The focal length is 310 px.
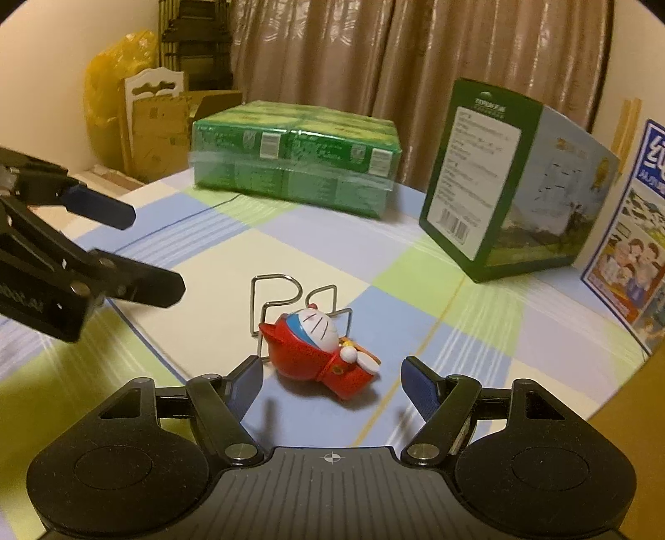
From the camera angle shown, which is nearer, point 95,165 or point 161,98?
point 161,98

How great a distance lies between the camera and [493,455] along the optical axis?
52 mm

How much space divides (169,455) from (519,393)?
3.58 inches

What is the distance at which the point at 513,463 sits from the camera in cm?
4.8

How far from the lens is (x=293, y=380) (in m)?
0.196

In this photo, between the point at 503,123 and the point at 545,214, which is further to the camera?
the point at 545,214

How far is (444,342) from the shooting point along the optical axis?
0.240m

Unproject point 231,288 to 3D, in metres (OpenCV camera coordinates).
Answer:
(-0.085, 0.001, 0.252)

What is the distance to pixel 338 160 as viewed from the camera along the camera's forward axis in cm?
34.0

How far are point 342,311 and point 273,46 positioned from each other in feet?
5.334

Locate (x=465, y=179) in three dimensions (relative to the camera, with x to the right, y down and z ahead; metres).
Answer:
(0.143, -0.116, 0.299)

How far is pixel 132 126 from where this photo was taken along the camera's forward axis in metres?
0.944

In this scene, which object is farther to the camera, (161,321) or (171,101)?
(171,101)

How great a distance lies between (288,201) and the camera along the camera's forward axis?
38.9 centimetres

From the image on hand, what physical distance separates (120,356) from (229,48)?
1.931 meters

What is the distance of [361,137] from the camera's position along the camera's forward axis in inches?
13.44

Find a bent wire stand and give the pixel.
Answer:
(278, 304)

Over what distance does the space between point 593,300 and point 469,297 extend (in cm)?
24.2
